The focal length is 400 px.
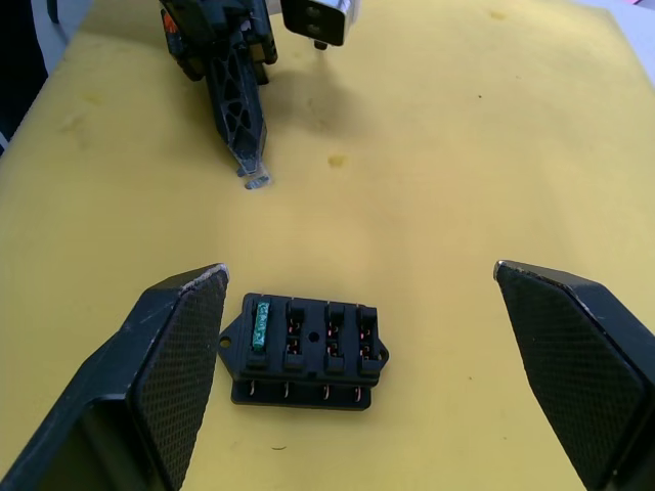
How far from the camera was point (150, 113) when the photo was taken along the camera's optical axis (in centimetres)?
24.0

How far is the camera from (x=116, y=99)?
24.1 centimetres

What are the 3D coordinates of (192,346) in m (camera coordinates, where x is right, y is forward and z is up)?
(-0.027, 0.078, -0.020)

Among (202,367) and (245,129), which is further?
(245,129)

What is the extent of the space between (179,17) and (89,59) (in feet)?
0.28

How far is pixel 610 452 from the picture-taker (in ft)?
0.21

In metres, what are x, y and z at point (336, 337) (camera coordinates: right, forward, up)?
(0.004, 0.178, -0.042)

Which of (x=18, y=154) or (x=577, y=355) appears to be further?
(x=18, y=154)

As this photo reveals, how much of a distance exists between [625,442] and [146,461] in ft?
0.25

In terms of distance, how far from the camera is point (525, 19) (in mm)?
400

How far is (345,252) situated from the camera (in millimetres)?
224

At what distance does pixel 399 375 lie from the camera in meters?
0.20

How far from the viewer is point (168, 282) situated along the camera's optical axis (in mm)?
83

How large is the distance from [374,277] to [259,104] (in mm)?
127

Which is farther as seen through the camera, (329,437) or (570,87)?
(570,87)

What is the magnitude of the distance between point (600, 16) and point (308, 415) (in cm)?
53.2

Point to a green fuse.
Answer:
(263,327)

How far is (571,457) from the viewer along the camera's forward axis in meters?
0.07
